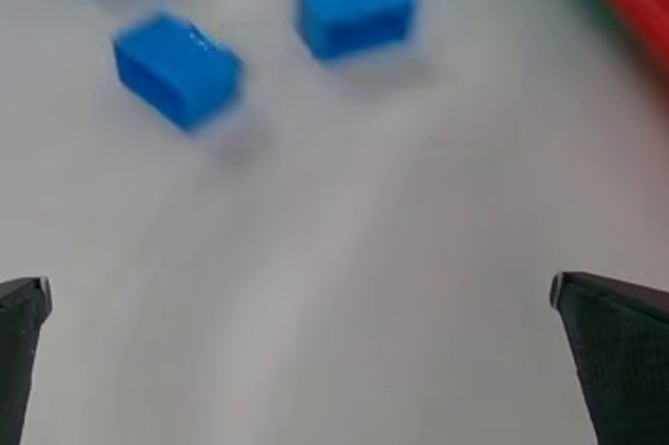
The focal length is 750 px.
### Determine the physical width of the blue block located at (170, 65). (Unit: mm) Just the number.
24

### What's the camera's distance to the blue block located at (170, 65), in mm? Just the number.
203

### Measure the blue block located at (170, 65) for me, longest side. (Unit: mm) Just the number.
36

